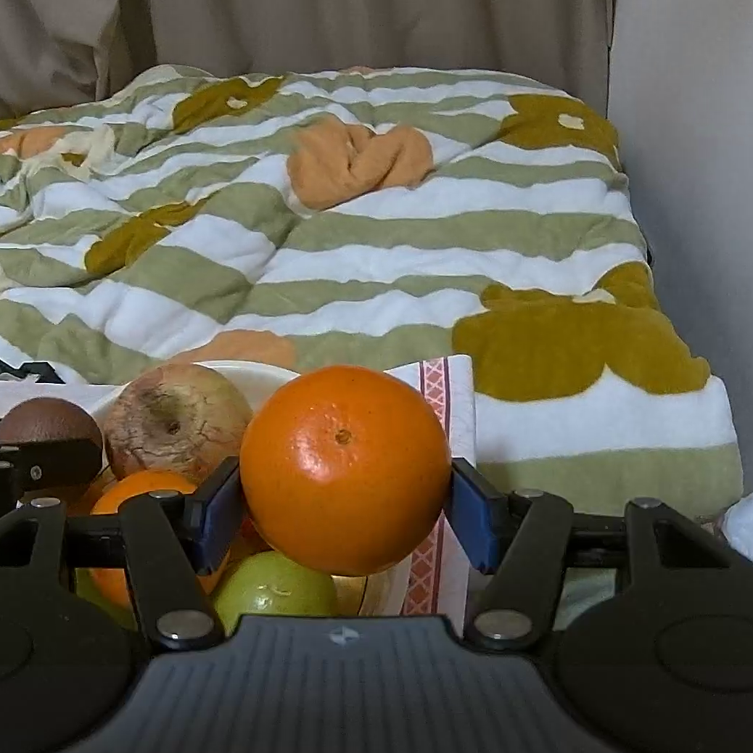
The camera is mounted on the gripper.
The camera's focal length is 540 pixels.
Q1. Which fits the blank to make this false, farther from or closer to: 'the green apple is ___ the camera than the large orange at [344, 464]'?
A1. closer to

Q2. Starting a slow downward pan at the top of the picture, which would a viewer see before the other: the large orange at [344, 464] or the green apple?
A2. the large orange

